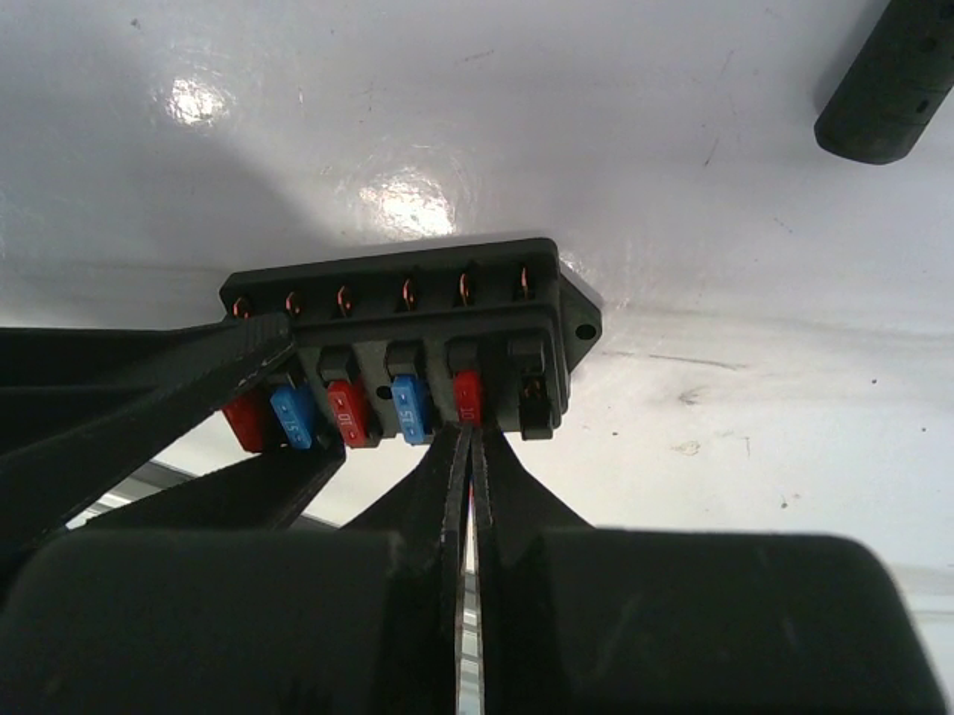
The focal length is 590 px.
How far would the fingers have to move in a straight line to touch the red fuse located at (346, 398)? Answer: 29 millimetres
